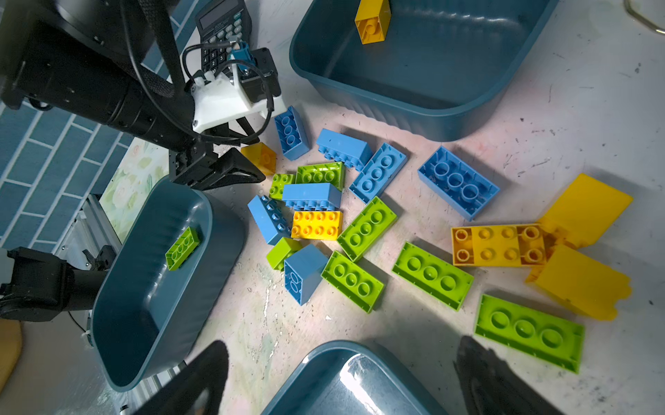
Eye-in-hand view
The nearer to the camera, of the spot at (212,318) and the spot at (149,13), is the spot at (149,13).
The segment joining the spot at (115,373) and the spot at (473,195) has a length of 46 cm.
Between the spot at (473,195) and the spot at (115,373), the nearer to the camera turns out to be the spot at (473,195).
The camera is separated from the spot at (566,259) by 16 cm.
